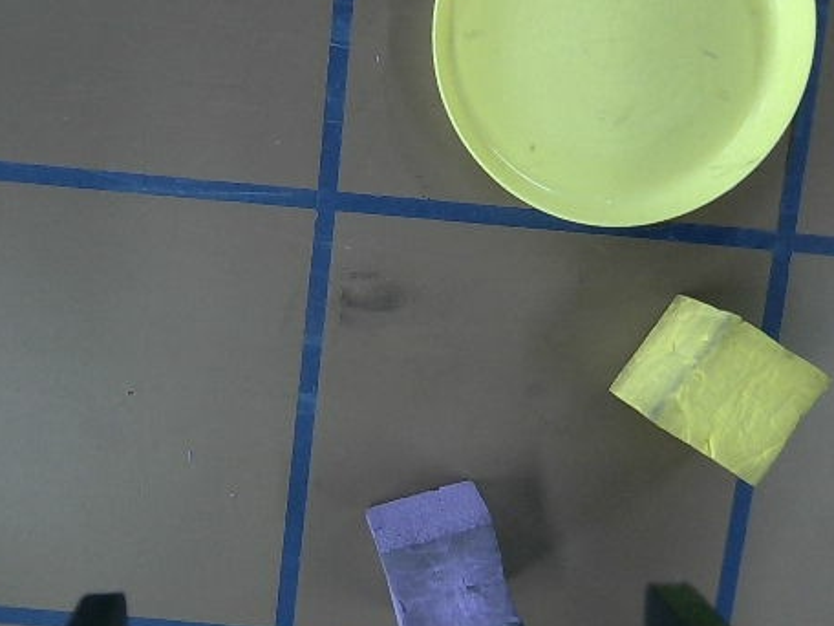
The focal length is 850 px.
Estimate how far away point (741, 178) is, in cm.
40.9
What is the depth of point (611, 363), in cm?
44.1
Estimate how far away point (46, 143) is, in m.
0.424
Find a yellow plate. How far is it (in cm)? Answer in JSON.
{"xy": [624, 35], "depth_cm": 41.7}
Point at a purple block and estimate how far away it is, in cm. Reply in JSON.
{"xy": [436, 544], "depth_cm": 39.2}
